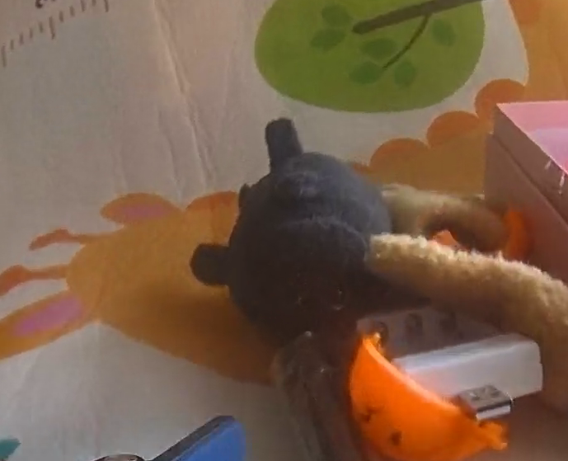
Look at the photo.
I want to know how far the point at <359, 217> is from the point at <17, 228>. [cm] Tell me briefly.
distance from the point at <359, 217> to the point at <17, 228> is roughly 26.4 centimetres
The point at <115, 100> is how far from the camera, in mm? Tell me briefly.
In this image, the depth of the point at <115, 100> is roughly 436 millimetres.
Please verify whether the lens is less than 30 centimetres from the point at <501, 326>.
yep
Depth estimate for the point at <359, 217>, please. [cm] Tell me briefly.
From the lens, the point at <359, 217> is about 23.5 centimetres away.
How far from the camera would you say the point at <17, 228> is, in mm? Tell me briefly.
The estimated depth of the point at <17, 228> from the camera is 393 millimetres.
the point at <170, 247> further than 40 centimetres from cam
nope
